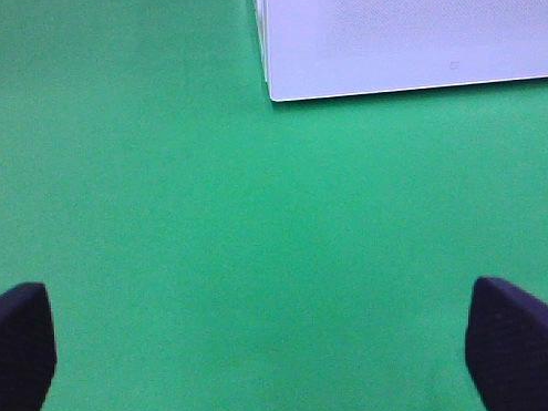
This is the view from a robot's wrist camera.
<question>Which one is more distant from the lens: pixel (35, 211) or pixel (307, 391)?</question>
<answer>pixel (35, 211)</answer>
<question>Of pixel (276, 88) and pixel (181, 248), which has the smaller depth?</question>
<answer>pixel (181, 248)</answer>
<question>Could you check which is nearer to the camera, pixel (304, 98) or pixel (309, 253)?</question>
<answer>pixel (309, 253)</answer>
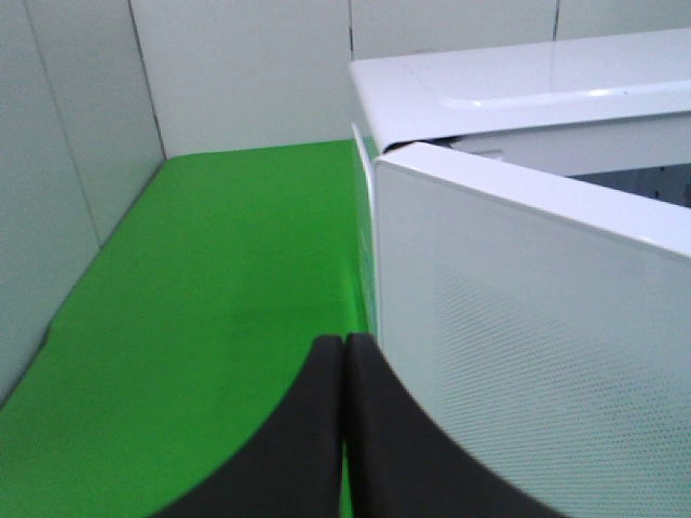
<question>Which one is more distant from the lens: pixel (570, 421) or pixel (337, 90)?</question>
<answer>pixel (337, 90)</answer>
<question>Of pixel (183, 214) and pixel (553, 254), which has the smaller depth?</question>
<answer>pixel (553, 254)</answer>
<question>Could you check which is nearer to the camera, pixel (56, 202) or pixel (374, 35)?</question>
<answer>pixel (56, 202)</answer>
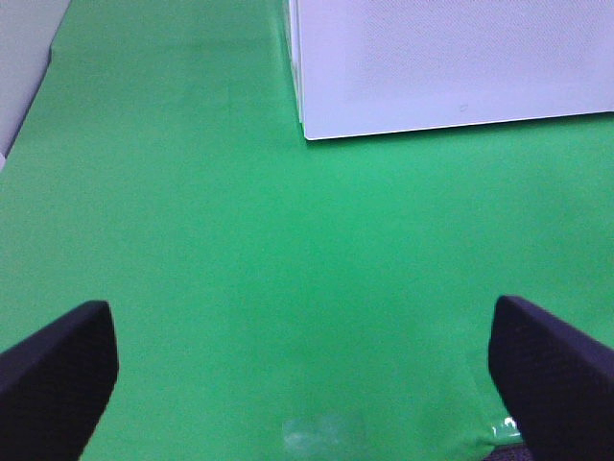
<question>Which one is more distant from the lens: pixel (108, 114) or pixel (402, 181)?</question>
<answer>pixel (108, 114)</answer>
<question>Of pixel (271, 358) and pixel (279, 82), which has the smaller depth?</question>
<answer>pixel (271, 358)</answer>
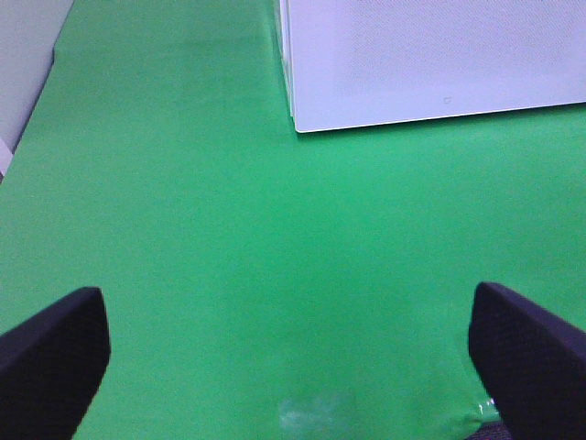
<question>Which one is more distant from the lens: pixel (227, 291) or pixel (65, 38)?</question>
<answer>pixel (65, 38)</answer>
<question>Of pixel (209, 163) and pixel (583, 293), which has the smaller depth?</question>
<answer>pixel (583, 293)</answer>
